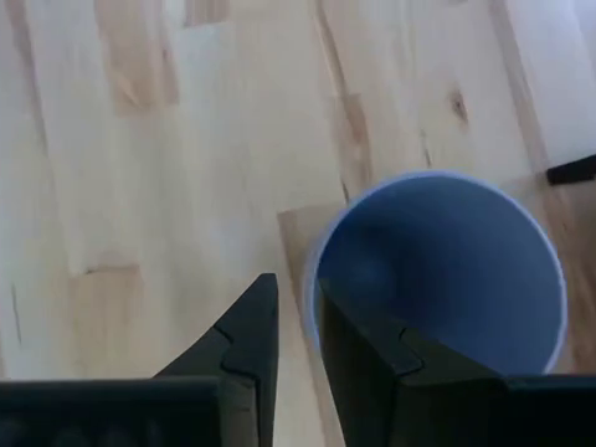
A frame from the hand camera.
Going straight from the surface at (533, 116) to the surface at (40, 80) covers 12.4 inches.
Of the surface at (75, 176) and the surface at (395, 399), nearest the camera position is the surface at (395, 399).
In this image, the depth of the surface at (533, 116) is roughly 10.6 inches.
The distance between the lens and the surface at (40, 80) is 9.5 inches.
